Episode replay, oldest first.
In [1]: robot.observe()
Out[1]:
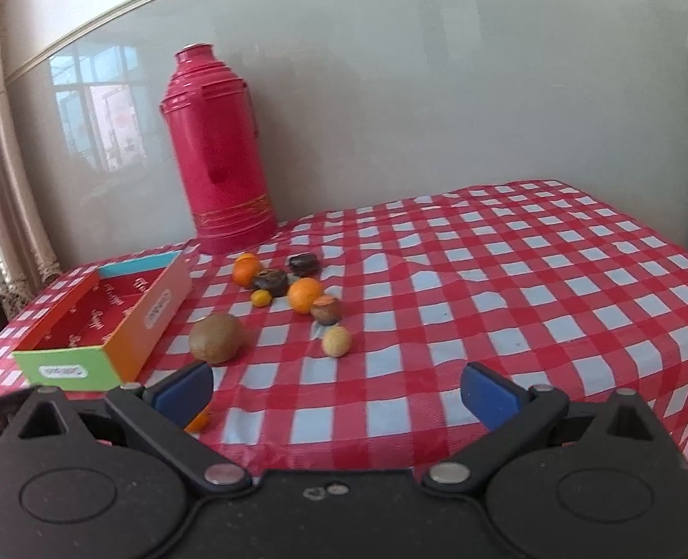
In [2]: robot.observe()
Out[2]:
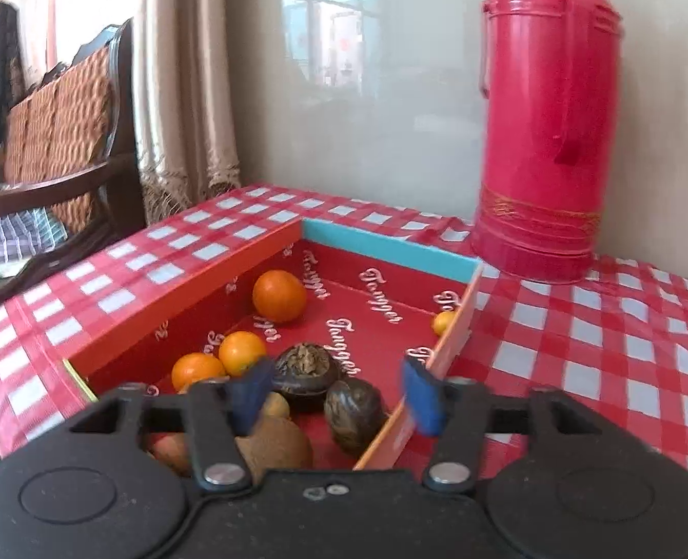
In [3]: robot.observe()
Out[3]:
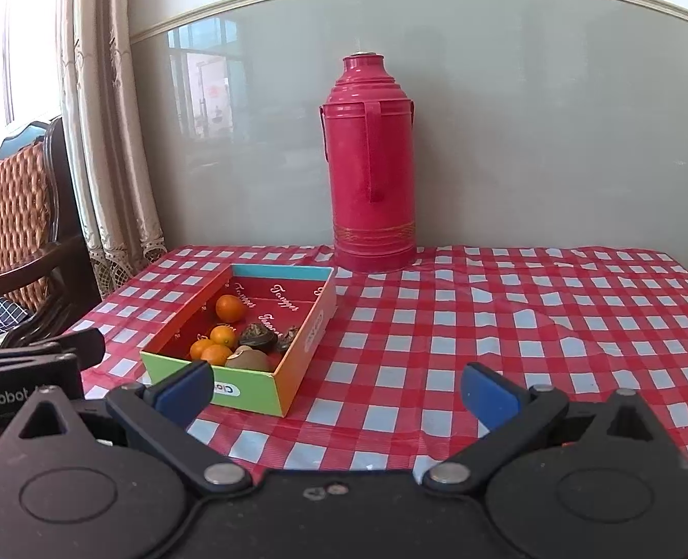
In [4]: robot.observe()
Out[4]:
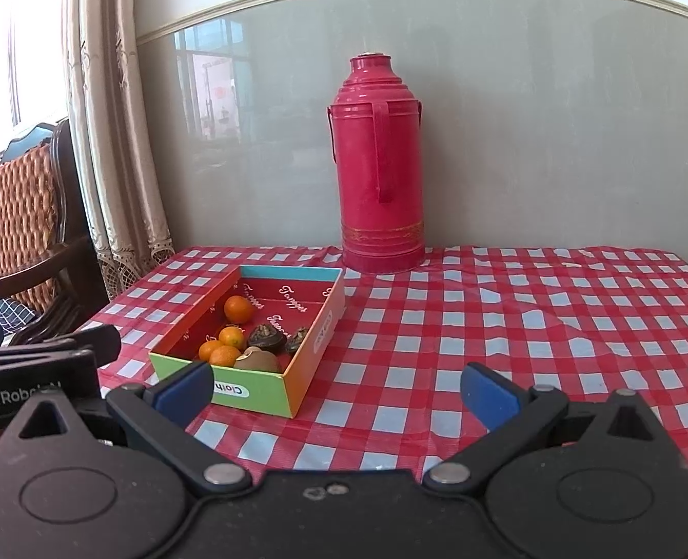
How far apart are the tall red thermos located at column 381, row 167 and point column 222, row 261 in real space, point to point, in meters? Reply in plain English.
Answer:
Best guess: 0.381 m.
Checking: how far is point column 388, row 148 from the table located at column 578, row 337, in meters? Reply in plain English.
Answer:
Looks like 0.379 m.
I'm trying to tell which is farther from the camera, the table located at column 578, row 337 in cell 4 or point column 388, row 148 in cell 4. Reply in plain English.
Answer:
It would be point column 388, row 148 in cell 4.
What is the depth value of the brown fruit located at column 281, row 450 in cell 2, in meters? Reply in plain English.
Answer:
Looks like 0.155 m.
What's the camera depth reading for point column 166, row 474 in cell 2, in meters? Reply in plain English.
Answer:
Estimated at 0.053 m.
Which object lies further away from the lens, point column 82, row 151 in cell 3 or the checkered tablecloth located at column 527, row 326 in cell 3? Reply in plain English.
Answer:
Point column 82, row 151 in cell 3 lies farther out.
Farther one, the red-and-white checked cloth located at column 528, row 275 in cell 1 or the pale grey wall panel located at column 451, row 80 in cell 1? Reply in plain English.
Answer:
the pale grey wall panel
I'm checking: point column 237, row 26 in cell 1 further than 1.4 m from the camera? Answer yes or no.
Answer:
No.
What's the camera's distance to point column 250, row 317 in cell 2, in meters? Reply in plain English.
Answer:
Its depth is about 0.301 m.
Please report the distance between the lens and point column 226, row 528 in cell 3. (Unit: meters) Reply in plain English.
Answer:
Roughly 0.044 m from the viewpoint.
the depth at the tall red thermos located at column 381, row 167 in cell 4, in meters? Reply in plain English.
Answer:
Roughly 0.557 m.
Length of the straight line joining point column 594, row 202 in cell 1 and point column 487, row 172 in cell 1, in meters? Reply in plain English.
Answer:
It's about 0.232 m.
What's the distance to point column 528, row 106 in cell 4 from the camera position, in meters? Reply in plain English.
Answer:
The camera is 0.591 m from point column 528, row 106 in cell 4.
